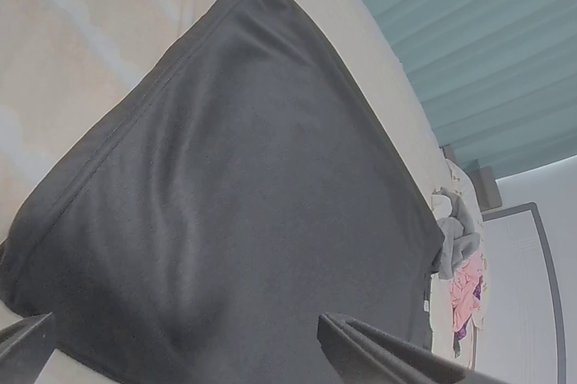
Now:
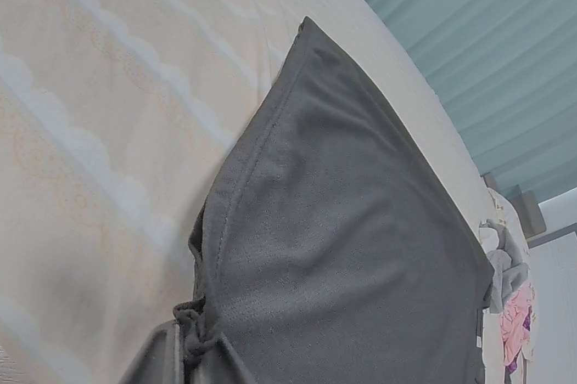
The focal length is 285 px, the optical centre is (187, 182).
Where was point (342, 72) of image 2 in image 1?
[285, 17]
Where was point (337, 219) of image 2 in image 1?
[255, 162]
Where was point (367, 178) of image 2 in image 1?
[301, 125]
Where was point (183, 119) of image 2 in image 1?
[76, 47]
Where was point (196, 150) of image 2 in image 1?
[87, 79]
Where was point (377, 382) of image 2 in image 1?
[297, 340]
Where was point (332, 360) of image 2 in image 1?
[238, 314]
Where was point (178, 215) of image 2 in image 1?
[55, 146]
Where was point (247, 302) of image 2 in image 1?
[127, 243]
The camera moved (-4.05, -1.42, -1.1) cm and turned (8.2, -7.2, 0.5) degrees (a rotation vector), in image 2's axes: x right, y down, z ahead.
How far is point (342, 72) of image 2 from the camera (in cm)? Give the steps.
Match in image 1: (285, 17)
Lens distortion: too large to triangulate
Depth ≈ 30.9 cm
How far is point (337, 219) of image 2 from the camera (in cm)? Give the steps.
Match in image 1: (255, 162)
Lens distortion: too large to triangulate
Depth ≈ 19.2 cm
